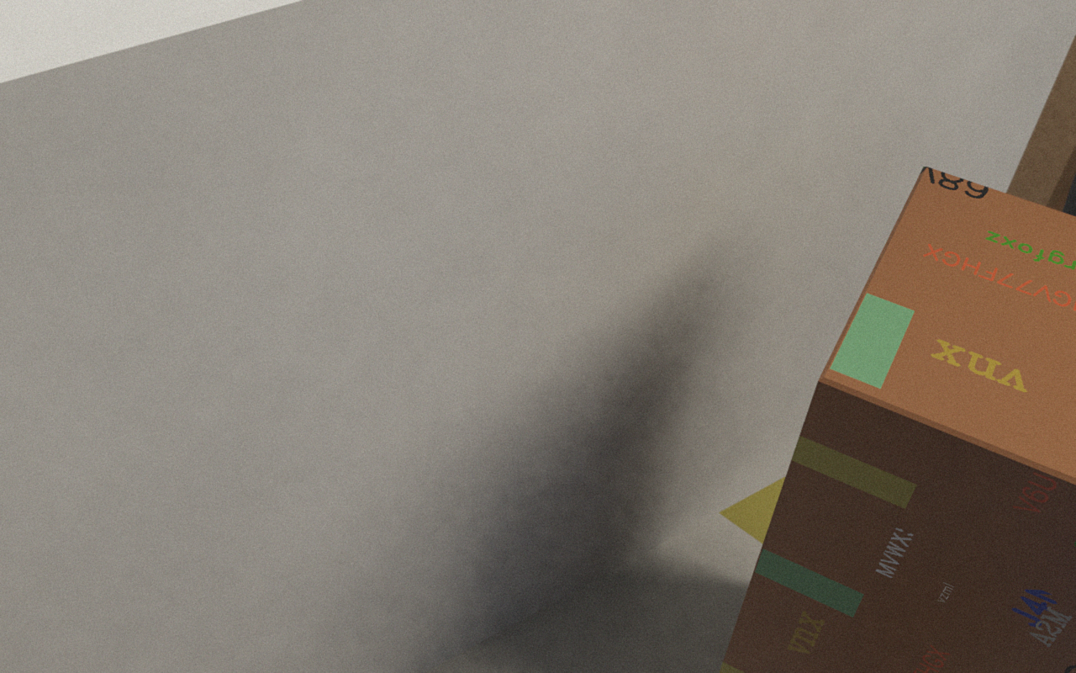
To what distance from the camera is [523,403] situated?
310mm

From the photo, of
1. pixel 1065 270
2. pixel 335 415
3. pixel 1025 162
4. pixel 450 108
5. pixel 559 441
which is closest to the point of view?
pixel 450 108

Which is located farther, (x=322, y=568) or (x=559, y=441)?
(x=559, y=441)

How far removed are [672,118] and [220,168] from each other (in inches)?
4.23

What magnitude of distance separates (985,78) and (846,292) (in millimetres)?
77

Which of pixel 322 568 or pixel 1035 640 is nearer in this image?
pixel 1035 640

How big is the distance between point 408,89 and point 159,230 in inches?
2.05

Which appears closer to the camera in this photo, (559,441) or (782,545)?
(782,545)

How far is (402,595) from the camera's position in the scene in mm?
341

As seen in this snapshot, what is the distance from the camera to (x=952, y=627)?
0.253 metres

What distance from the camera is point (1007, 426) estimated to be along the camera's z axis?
218 millimetres

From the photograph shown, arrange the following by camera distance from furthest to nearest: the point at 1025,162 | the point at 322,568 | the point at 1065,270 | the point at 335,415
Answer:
1. the point at 1025,162
2. the point at 322,568
3. the point at 335,415
4. the point at 1065,270

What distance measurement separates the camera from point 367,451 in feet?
0.935

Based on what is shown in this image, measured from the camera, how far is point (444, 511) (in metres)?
0.324

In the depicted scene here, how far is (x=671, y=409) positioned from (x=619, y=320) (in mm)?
59

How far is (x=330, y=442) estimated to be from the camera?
27.5cm

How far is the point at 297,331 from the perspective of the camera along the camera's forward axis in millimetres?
244

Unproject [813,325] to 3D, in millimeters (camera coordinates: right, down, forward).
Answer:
(88, -3, 374)

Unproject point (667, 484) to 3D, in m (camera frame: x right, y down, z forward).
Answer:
(0.044, 0.050, 0.391)

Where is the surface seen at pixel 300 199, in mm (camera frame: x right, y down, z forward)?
(-45, -26, 221)

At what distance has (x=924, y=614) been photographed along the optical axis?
0.836ft

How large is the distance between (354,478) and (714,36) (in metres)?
0.136

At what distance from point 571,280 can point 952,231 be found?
0.088 meters
